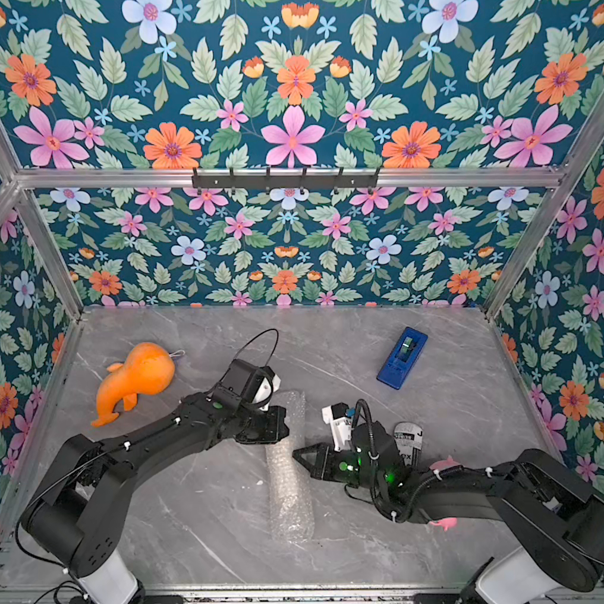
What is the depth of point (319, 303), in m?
1.25
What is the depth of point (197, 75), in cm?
80.1
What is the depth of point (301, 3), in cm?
71.6
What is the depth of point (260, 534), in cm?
84.3
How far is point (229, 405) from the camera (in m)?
0.71
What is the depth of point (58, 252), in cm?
111.6
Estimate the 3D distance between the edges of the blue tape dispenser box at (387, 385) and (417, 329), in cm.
16.7
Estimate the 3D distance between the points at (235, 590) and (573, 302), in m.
0.93
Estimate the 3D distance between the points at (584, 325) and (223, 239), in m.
0.83
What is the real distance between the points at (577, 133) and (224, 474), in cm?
101.5
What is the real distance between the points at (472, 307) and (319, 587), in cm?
86.8
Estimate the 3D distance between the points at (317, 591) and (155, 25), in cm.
103.7
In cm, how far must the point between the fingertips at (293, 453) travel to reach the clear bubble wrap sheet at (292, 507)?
10.7
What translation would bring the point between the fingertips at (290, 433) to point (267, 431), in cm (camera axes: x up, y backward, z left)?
2.1, 8.9, 4.7
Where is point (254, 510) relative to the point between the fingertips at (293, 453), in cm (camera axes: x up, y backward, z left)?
-11.7, -0.1, 7.8
